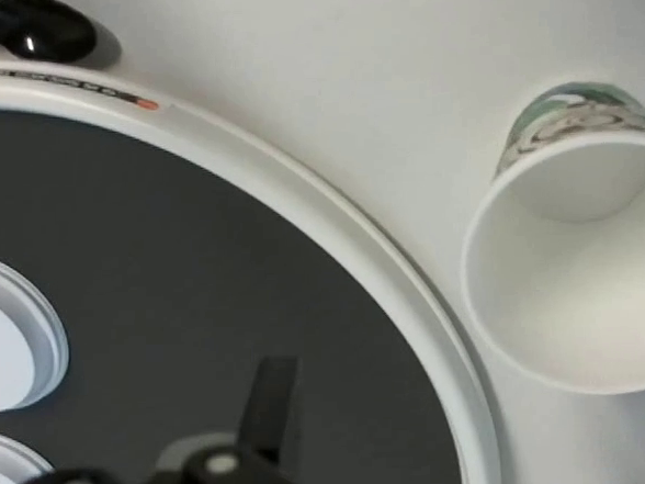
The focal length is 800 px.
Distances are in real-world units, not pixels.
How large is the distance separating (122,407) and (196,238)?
11.6 cm

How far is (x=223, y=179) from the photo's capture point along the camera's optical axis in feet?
1.148

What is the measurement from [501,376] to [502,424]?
0.030 m

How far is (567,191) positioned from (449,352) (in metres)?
0.088

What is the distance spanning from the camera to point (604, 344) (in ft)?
0.893

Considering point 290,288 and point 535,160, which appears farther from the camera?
point 290,288

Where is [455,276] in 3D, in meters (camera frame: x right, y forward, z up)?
(0.063, 0.375, -0.016)

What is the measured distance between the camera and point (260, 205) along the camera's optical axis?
0.351m

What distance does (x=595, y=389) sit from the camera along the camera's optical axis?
0.255 metres

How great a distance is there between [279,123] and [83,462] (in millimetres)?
225

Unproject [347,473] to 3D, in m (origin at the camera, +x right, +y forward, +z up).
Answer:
(0.013, 0.410, -0.121)

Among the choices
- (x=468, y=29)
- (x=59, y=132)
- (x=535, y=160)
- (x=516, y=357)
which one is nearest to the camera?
(x=535, y=160)

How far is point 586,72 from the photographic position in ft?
1.068

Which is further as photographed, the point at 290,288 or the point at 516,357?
the point at 290,288

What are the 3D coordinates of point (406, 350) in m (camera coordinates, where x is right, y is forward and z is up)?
(0.039, 0.368, -0.050)

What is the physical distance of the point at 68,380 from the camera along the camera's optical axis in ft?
1.383

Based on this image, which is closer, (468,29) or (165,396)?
(468,29)

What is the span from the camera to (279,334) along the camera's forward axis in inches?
15.00

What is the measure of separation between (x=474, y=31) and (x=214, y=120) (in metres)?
0.114

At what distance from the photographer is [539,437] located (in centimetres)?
40.2

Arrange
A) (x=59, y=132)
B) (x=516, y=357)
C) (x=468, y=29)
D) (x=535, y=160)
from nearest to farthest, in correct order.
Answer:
(x=535, y=160)
(x=516, y=357)
(x=468, y=29)
(x=59, y=132)

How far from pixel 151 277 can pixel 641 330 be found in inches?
8.67

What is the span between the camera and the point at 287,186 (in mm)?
340
